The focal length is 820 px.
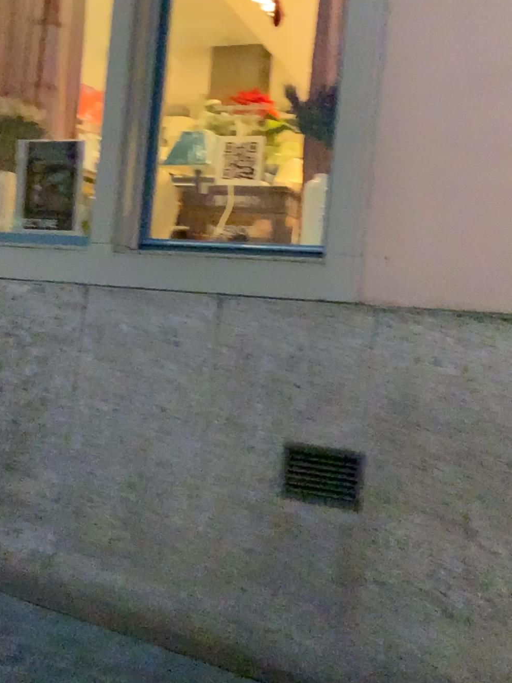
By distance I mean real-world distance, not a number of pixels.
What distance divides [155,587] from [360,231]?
1564 mm

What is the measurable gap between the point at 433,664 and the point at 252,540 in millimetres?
746

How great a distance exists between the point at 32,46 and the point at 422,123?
226 centimetres

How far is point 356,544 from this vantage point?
2.91 metres

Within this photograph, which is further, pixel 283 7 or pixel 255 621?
pixel 283 7

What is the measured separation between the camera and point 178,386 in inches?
126

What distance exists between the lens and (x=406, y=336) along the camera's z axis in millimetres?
2894

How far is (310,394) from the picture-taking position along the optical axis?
9.86 feet

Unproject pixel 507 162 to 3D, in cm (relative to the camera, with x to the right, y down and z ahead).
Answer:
(87, -62, 281)

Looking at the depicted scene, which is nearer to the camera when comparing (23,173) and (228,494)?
(228,494)

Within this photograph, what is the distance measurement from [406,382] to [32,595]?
176 centimetres

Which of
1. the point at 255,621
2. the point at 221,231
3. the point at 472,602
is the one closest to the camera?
the point at 472,602

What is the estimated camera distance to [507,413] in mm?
2757

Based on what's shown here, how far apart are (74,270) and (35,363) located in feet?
1.40

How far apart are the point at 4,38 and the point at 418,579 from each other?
10.7 ft

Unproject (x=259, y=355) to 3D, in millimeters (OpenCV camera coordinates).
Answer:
(14, 52, 3086)

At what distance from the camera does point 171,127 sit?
13.4 feet

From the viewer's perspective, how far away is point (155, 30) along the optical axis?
3.49 metres

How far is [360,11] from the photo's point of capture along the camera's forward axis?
3.01m

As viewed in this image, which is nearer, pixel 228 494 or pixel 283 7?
pixel 228 494

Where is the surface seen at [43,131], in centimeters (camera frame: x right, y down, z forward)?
(-108, -107, 411)

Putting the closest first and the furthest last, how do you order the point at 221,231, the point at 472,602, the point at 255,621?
the point at 472,602 < the point at 255,621 < the point at 221,231

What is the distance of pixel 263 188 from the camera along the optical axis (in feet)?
13.7
